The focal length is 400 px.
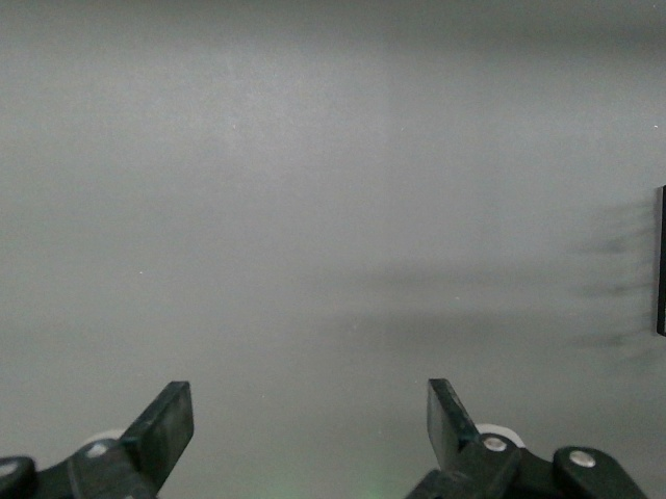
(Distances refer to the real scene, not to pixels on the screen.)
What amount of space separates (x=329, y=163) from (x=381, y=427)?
416 millimetres

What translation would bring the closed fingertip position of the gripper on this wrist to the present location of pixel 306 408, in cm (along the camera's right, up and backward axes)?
(-3.6, -18.0, -46.7)

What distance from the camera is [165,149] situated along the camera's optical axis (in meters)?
0.556

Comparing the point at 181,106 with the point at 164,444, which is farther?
the point at 181,106

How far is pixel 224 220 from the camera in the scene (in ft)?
1.887

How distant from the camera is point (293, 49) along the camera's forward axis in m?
0.531

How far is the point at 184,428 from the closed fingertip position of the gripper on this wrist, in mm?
49

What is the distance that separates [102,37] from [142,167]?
0.568ft

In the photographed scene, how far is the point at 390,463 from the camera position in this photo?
0.649 m

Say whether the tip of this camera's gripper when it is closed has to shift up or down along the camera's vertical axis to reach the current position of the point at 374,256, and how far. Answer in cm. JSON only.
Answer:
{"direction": "up", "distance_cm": 5.9}

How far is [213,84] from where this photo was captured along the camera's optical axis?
1.772 feet

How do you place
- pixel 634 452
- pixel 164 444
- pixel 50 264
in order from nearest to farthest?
pixel 164 444 < pixel 50 264 < pixel 634 452

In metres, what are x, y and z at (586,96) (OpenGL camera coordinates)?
(0.339, 0.214, -0.541)

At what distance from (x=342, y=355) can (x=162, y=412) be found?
502 mm

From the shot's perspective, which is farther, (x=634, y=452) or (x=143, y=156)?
(x=634, y=452)

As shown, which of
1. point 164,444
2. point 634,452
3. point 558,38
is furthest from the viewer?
point 634,452

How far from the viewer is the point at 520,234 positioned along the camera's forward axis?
0.578 m

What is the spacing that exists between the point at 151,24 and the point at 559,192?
1.969 ft

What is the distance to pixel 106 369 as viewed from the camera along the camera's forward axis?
24.42 inches

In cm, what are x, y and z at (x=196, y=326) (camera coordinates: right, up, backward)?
(-21.1, -11.0, -60.6)

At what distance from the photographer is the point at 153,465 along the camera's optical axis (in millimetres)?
121

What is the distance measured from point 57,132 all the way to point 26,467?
1.942 feet

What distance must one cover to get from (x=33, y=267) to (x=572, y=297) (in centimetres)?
79.9

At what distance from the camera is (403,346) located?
611 millimetres

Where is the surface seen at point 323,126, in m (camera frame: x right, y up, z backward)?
(-0.018, 0.174, -0.550)

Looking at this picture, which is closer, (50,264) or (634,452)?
(50,264)

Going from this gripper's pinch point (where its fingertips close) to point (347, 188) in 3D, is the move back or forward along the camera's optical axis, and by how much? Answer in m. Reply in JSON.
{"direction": "forward", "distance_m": 0.402}
